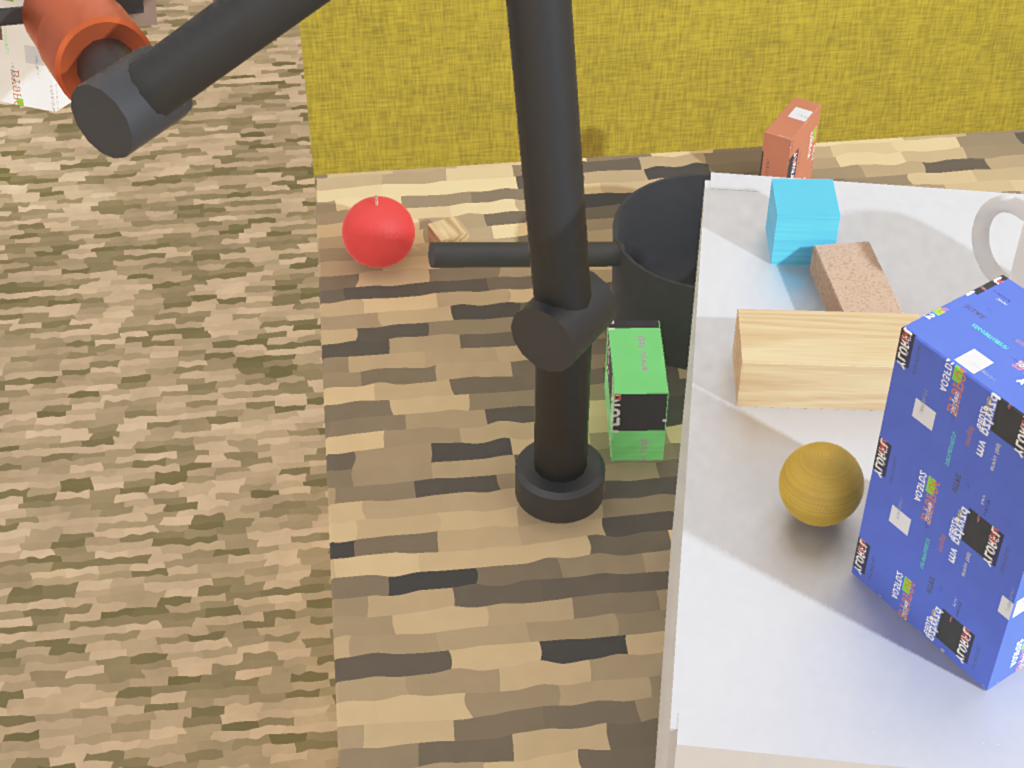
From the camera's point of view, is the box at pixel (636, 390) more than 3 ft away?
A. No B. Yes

B.

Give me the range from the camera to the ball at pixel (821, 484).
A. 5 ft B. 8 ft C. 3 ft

C.

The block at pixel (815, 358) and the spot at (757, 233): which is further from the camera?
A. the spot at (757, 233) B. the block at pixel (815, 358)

A.

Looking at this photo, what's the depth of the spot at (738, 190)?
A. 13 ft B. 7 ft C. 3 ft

C.

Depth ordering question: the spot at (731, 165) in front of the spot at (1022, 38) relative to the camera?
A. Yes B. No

A.

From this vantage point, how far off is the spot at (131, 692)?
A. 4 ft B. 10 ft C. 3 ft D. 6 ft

D.

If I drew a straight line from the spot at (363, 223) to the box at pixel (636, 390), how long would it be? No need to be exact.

1 ft.

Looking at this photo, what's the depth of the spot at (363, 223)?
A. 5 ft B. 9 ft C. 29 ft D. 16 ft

A.

